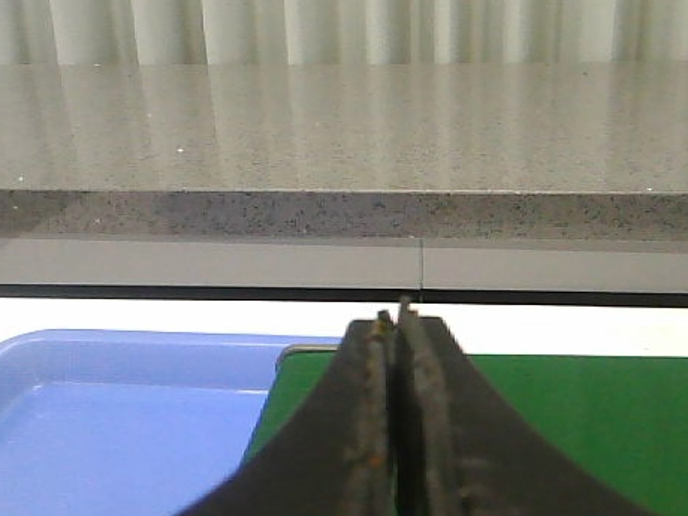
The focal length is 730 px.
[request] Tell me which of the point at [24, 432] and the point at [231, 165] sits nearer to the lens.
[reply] point at [24, 432]
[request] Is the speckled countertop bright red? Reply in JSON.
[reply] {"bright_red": false, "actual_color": "grayish beige"}
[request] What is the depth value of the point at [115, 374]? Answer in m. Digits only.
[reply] 0.488
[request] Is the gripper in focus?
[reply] No, the gripper in the foreground is blurry, while the counter behind it is sharper.
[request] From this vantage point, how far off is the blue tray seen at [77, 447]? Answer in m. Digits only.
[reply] 0.435
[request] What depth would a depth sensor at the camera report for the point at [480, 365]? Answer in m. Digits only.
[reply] 0.379
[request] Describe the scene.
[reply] A dark, blurry gripper points forward from the bottom of the view, over a blue tray on the left and a green surface on the right. Behind them is a white strip, then a speckled stone-like countertop with a pale front panel below its edge. Pale vertical folds or ridges run along the top of the picture.
